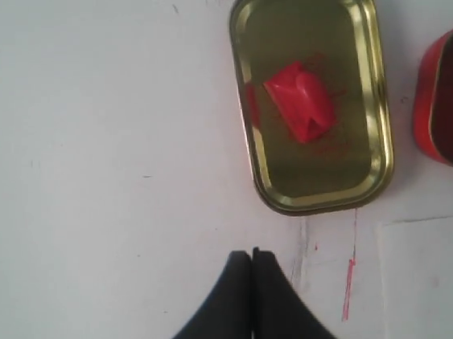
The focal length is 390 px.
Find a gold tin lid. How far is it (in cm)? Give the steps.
Location: (337, 172)
Edges: (242, 112), (385, 91)
Size in the image = √((385 - 242)² + (112 - 91)²) = 145 px
Actual size ≈ 8.4 cm
Depth = focal length × actual size / size in the image = 390 × 8.4 / 145 = 22.6 cm
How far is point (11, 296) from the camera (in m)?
0.236
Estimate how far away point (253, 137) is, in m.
0.238
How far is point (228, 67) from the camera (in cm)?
23.6
